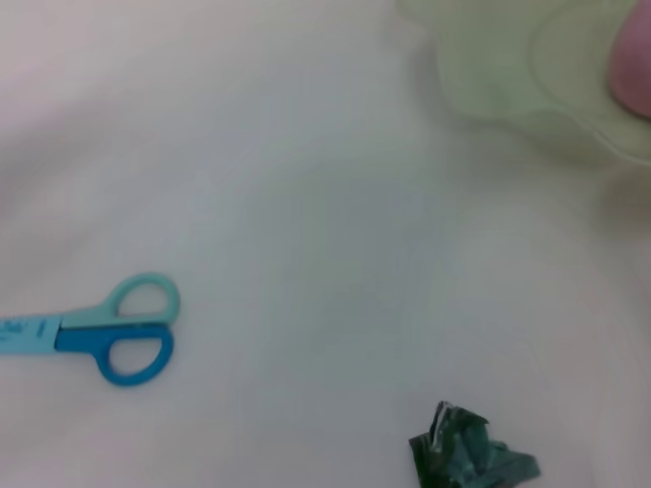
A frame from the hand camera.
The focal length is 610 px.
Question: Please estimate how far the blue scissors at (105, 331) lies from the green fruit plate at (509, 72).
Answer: Approximately 0.236 meters

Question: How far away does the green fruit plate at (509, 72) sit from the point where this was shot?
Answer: Approximately 0.321 meters

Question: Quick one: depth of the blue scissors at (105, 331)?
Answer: Approximately 0.278 meters

